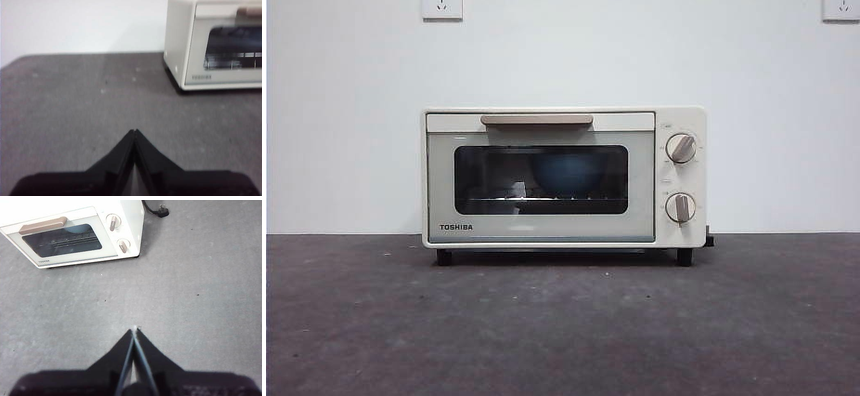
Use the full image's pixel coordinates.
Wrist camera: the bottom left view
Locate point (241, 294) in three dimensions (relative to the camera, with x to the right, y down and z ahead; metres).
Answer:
(0.251, -0.007, 0.431)

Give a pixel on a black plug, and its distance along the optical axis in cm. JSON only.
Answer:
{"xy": [161, 212], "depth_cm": 65.2}

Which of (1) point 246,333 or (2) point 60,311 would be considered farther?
(2) point 60,311

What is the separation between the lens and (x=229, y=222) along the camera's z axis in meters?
0.559

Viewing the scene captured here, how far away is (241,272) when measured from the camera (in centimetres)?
46.0

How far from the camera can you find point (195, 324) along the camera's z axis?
426 millimetres

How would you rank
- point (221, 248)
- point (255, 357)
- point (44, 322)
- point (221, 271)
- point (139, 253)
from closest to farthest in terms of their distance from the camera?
point (255, 357)
point (221, 271)
point (221, 248)
point (44, 322)
point (139, 253)

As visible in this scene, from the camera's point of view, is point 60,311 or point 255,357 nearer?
point 255,357

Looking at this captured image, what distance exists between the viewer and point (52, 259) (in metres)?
0.615

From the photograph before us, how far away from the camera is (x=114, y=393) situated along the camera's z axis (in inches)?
2.63

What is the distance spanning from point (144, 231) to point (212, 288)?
31.4 cm

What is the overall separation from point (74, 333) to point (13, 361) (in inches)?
7.14

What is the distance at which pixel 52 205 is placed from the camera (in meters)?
0.450

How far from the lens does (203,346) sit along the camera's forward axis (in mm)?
397

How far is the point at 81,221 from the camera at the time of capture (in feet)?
1.549

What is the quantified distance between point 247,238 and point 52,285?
1.957 ft

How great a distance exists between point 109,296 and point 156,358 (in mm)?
459

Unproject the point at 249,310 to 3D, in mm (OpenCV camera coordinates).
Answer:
(255, 27, 407)
